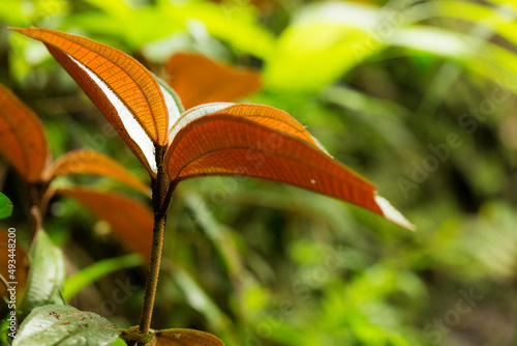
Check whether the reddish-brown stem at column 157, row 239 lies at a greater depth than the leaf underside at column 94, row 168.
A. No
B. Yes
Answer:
A
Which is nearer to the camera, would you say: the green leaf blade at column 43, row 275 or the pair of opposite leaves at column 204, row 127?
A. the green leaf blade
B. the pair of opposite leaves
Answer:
B
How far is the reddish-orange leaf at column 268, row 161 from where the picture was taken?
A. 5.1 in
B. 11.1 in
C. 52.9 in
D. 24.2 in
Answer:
B
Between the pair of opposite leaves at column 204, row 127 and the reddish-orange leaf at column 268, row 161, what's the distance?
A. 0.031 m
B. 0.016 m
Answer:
A
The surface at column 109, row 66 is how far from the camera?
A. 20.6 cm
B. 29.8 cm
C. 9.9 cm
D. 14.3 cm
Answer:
B
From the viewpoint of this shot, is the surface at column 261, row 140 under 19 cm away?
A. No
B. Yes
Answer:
A
